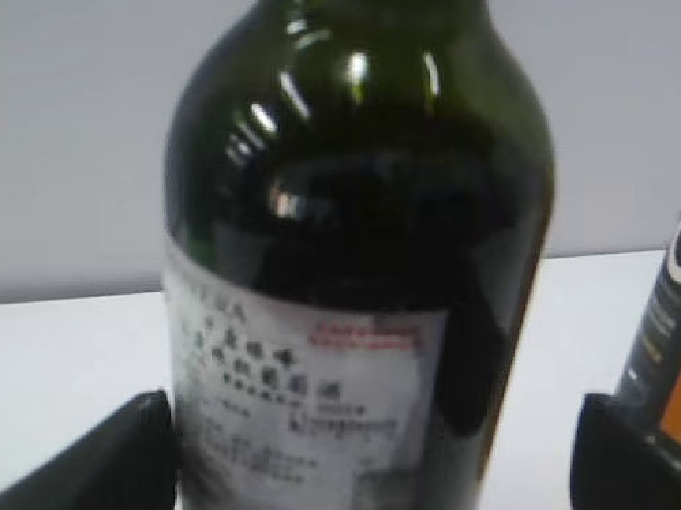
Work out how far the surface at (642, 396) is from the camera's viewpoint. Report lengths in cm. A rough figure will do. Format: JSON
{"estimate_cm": 16}
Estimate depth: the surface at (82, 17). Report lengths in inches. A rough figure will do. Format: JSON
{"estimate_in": 11}
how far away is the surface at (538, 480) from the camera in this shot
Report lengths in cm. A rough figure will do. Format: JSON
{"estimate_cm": 24}
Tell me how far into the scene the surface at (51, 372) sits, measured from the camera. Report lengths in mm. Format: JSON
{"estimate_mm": 271}
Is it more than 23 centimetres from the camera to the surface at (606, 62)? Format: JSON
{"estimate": true}
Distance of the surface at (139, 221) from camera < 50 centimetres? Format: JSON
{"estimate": true}
